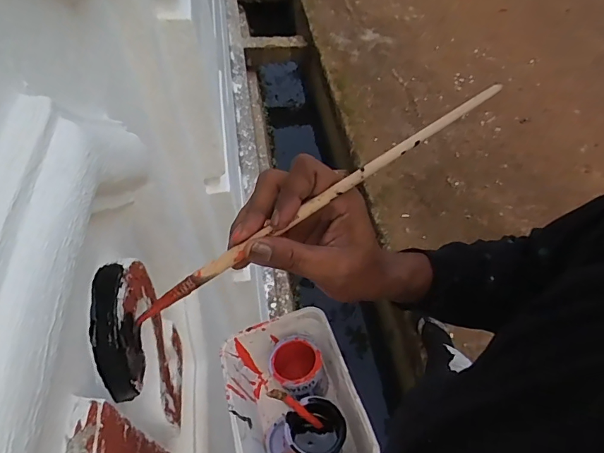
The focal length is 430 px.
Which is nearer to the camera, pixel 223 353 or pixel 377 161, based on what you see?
pixel 377 161

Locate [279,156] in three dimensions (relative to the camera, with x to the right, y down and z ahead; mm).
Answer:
(-125, -396, 2411)

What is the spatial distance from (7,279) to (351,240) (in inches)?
8.26

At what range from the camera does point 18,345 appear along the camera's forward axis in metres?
0.17

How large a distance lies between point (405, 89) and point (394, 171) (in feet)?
1.86

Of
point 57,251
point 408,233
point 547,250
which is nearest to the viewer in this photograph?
point 57,251

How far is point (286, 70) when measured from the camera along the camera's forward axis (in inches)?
109.58

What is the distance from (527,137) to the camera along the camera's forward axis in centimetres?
191.7

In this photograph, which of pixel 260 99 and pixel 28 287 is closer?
pixel 28 287

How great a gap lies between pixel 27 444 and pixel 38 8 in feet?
0.86

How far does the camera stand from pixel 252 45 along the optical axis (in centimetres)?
264.1

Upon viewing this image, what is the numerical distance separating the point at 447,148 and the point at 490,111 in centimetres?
30.9

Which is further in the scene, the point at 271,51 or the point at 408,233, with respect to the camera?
the point at 271,51

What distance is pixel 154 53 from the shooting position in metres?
0.48

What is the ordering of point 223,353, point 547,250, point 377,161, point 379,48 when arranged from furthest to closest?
point 379,48
point 223,353
point 547,250
point 377,161

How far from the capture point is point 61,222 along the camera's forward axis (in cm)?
20.7

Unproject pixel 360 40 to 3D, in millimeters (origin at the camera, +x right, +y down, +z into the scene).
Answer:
(329, -1038, 2384)

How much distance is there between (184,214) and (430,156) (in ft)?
4.75

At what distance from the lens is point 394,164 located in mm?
1834

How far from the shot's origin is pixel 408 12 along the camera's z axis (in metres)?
2.43

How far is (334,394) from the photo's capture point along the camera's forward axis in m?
0.47

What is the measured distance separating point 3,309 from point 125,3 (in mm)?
357

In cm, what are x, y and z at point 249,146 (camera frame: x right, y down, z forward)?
(-25.9, -39.5, 210.8)
